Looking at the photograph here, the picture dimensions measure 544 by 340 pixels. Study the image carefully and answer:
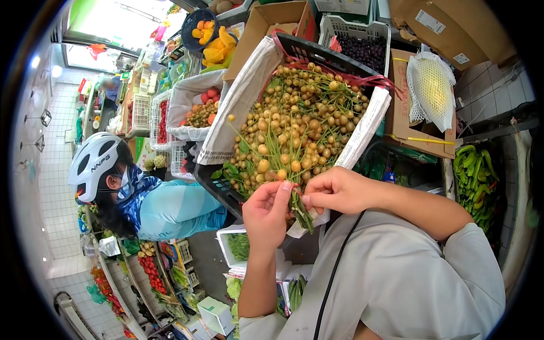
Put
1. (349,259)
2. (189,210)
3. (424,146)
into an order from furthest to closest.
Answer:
(424,146) > (189,210) > (349,259)

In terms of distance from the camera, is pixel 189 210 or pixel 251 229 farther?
pixel 189 210

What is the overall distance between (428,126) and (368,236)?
740 millimetres

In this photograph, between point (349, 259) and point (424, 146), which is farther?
point (424, 146)

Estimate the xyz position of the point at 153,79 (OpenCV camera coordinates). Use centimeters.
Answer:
(-203.0, -149.9, 200.2)

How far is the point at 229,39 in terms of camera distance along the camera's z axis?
2.713 ft

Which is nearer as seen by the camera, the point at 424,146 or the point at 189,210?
the point at 189,210

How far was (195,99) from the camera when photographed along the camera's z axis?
42.81 inches

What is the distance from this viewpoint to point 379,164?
1.04 m

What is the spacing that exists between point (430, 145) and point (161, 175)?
4.271 feet

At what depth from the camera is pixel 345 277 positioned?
227 millimetres

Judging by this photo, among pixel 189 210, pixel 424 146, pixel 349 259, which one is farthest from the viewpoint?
pixel 424 146

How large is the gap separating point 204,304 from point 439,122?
3272 millimetres

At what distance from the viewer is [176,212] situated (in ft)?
1.50

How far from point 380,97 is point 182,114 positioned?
118.2 centimetres

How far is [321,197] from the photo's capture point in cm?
27.7

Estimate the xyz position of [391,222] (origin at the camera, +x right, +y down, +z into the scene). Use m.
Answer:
(0.221, 0.100, 0.275)

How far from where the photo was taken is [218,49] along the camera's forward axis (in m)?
0.89

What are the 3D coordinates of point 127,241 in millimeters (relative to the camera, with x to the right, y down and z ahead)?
(-2403, 1122, 1800)

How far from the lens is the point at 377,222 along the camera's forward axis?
0.961ft

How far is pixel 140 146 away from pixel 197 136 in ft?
5.81

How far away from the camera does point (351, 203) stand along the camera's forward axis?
0.852 ft

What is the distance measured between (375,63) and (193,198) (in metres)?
1.02
